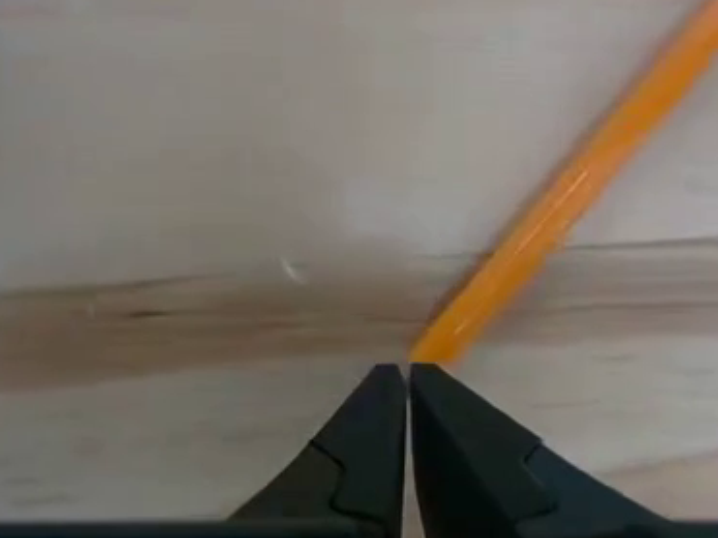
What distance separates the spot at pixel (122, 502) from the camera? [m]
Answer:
0.12 m
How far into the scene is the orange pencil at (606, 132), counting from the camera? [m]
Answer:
0.12 m
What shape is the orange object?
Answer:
It is long, thin and straight, like a stick.
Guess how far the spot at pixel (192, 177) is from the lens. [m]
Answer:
0.11 m
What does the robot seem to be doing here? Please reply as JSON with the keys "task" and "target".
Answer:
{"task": "reaching toward an object, perhaps to pick it up", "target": "long, thin orange object"}
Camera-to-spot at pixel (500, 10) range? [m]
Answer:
0.12 m
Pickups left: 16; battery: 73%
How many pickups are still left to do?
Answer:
16 pickups
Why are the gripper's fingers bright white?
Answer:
They're not white; they're black.
